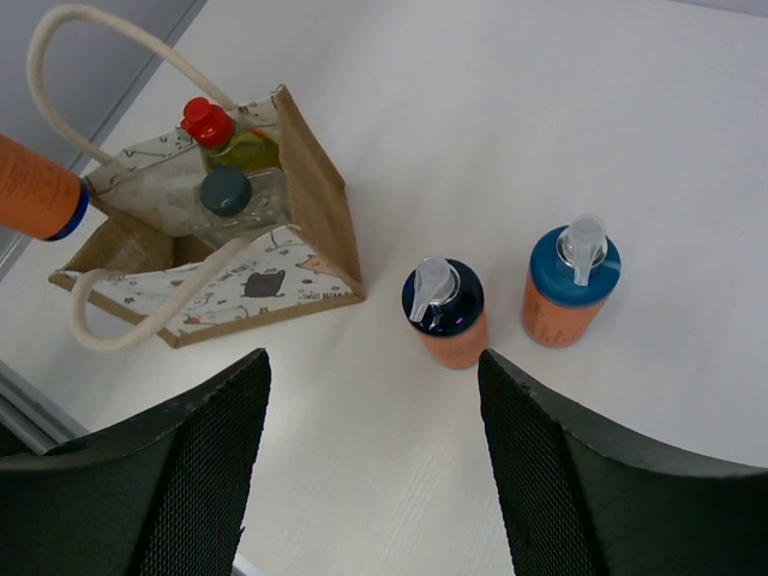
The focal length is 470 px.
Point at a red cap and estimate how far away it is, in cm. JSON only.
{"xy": [207, 123], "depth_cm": 32.5}
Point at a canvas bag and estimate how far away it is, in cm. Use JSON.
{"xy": [289, 275], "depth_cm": 42.4}
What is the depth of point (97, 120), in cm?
70.6
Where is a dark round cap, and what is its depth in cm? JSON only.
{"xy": [225, 189], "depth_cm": 32.7}
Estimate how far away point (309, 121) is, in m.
0.564
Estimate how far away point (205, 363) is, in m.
0.489
